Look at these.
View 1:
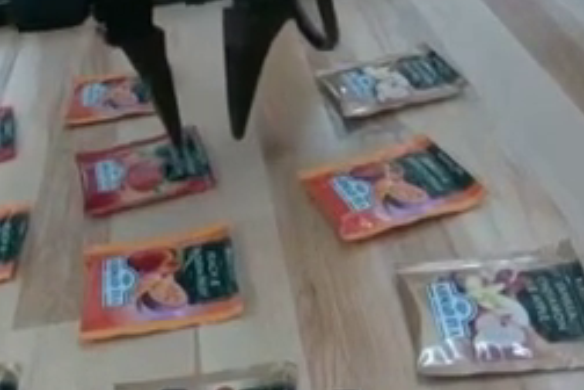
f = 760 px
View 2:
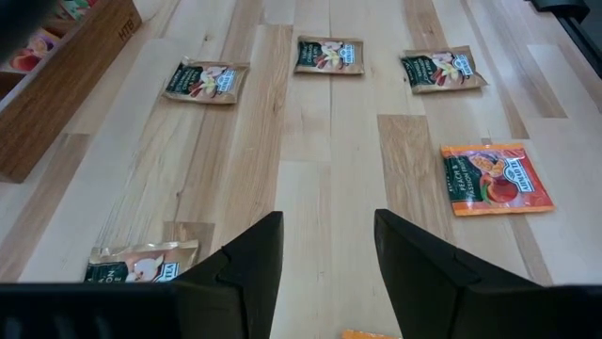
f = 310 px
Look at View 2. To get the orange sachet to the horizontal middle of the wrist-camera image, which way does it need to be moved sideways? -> left
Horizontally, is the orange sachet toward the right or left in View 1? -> left
